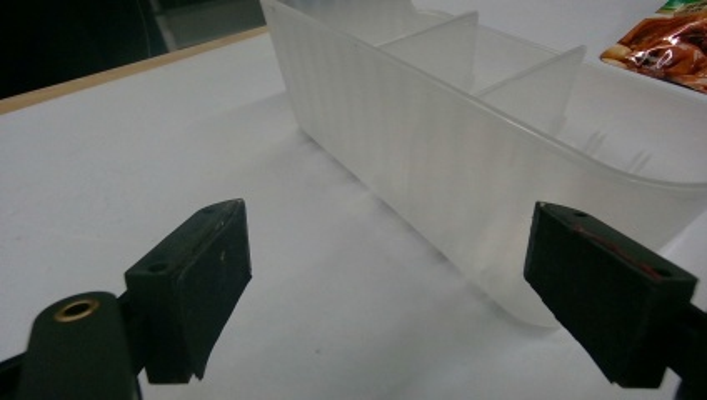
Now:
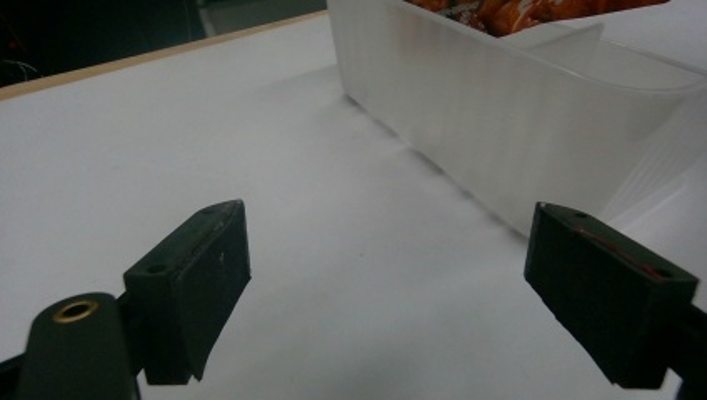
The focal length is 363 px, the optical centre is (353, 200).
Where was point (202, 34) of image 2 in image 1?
[162, 45]
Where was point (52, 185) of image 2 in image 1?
out of view
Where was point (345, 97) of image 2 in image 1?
[299, 131]
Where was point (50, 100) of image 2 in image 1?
out of view
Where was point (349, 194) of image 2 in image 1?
[302, 261]
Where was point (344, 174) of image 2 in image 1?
[297, 233]
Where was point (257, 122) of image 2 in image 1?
[196, 166]
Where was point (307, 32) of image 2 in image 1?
[260, 50]
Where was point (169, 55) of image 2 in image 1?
[100, 82]
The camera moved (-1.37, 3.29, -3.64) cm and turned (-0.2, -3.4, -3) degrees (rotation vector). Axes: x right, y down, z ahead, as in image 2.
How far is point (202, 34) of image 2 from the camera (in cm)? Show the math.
Match in image 1: (162, 45)
Lens distortion: small
Corrected for the turn = (162, 45) rotated by (0.2, 3.4, 3) degrees = (197, 39)
Shift in x = 197 - 202 = -5 px, too small to triangulate
Depth by eye ~ 154.5 cm
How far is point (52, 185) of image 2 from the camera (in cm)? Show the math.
Match in image 1: out of view, so can't triangulate
Depth by eye ~ 24.1 cm
